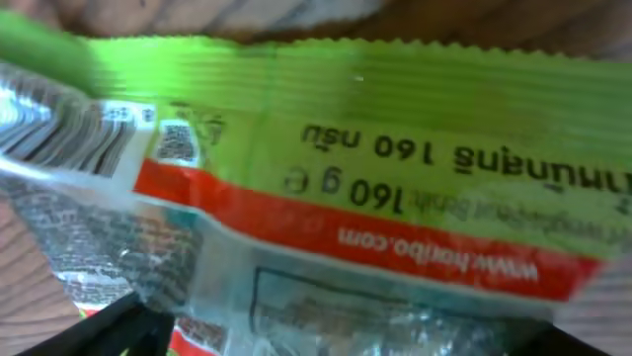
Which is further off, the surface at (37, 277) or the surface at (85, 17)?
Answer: surface at (37, 277)
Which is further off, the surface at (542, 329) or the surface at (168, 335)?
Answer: surface at (168, 335)
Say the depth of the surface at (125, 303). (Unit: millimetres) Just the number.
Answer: 74
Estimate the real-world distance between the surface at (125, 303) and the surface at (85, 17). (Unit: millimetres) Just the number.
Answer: 74
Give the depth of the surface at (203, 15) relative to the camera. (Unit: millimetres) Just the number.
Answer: 75
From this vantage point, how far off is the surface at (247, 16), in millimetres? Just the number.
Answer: 74
